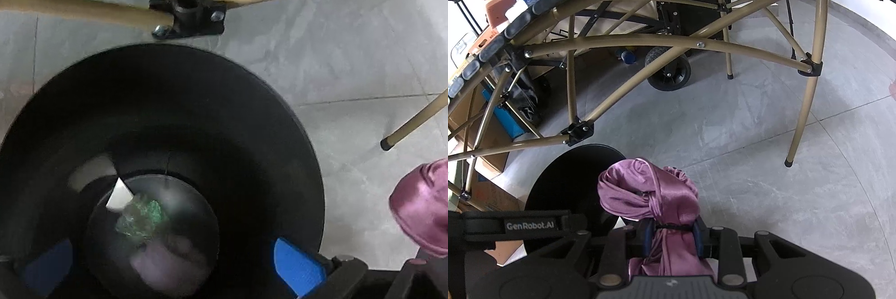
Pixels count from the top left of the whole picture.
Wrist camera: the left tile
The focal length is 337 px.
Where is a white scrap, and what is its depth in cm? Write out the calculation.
Pixel: (120, 196)
Edge pixels: (115, 211), (126, 186)
Span in pixels = sqrt((126 - 115)**2 + (211 - 186)**2) = 27 px
Real span ~ 3.7 cm
Distance = focal length * real span / span in pixels = 337 * 3.7 / 27 = 46.2 cm
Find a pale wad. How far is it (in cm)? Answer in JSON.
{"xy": [172, 268], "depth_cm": 43.5}
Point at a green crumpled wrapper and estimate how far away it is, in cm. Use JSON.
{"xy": [142, 218], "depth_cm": 41.9}
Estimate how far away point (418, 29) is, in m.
0.685
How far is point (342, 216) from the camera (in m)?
0.492
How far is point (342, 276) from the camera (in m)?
0.083
